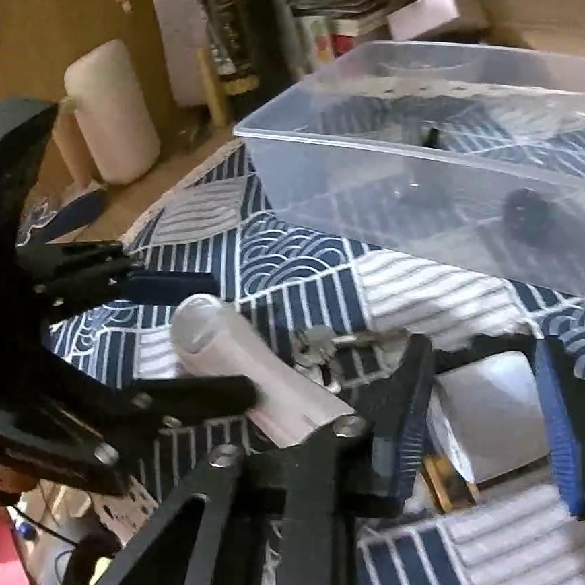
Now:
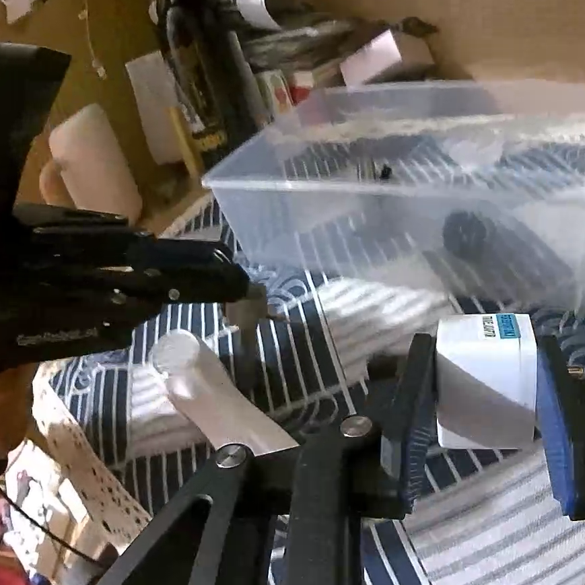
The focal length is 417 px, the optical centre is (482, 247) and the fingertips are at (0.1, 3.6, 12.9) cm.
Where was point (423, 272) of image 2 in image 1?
[476, 253]
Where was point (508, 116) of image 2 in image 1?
[567, 91]
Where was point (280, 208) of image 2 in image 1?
[316, 164]
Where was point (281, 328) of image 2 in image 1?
[313, 299]
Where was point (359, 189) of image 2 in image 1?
[405, 152]
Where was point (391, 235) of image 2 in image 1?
[440, 208]
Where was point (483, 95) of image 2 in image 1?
[541, 66]
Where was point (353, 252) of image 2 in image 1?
[397, 222]
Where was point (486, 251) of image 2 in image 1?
[545, 236]
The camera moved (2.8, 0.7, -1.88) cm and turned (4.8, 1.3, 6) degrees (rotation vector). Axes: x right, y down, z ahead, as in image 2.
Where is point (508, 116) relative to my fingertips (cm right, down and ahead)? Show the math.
Same point in image 1: (567, 91)
Lens distortion: too large to triangulate
Depth by eye ~ 32.4 cm
Right of the camera ~ 2.1 cm
Down from the camera ~ -10.6 cm
Offset = (right, down, depth) - fingertips = (2.1, -10.6, 32.4) - (0.1, 3.6, 12.9) = (2.0, -14.2, 19.5) cm
Would the fingertips close on that exact spot? no
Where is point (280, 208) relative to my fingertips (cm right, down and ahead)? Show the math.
Same point in image 1: (316, 164)
Lens distortion: too large to triangulate
Depth by eye ~ 22.2 cm
Right of the camera ~ -11.8 cm
Down from the camera ~ -2.3 cm
Offset = (right, down, depth) - fingertips = (-11.8, -2.3, 22.2) - (0.1, 3.6, 12.9) = (-11.9, -5.9, 9.3) cm
Would the fingertips close on that exact spot? no
